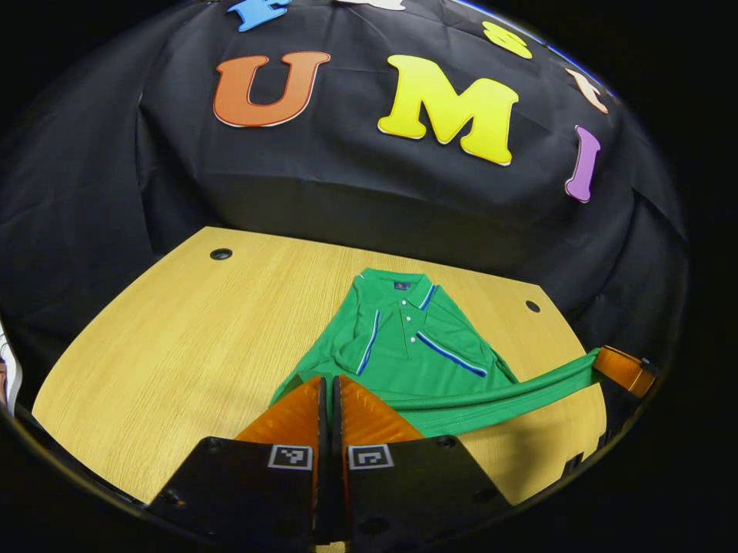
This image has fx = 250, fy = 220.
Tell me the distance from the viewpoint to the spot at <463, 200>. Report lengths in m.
0.552

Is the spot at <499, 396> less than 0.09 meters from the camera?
No.

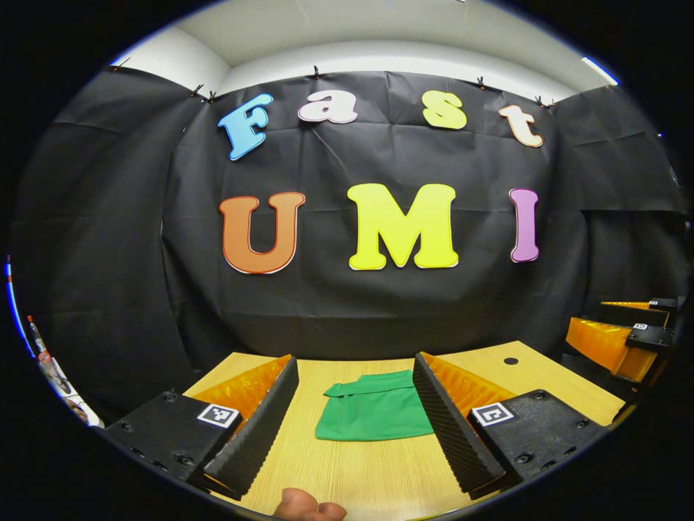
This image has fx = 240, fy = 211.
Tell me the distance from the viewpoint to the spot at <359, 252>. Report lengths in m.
0.692

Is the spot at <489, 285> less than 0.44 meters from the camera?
No.

